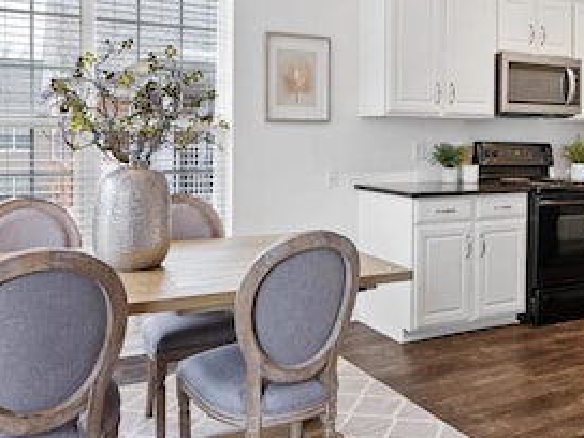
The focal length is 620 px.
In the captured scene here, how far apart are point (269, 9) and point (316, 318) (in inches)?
97.8

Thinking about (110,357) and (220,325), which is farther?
(220,325)

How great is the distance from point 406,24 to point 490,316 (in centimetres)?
202

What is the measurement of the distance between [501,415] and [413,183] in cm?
186

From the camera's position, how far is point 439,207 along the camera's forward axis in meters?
3.87

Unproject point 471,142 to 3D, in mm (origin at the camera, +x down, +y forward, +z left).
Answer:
(-598, 4664, -1393)

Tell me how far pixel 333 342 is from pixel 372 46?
2553 millimetres

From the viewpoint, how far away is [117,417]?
77.8 inches

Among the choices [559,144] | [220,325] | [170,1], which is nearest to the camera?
[220,325]

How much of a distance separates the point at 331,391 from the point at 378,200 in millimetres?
2170

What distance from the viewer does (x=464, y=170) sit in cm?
448

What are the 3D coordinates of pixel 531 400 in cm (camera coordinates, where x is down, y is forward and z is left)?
(87, 309, -118)

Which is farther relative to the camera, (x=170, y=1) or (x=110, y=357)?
(x=170, y=1)

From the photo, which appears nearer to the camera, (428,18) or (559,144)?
(428,18)

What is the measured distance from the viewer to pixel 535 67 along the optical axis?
14.3ft

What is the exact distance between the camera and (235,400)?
206cm

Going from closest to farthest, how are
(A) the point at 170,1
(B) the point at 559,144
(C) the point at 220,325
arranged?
(C) the point at 220,325 < (A) the point at 170,1 < (B) the point at 559,144

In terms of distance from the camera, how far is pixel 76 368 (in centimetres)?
174

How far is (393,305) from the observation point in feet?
13.2

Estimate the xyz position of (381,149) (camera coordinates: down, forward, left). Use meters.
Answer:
(-0.51, 4.36, -0.65)

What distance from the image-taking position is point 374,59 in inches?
159

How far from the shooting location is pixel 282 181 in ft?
13.3

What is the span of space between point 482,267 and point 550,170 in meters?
1.39
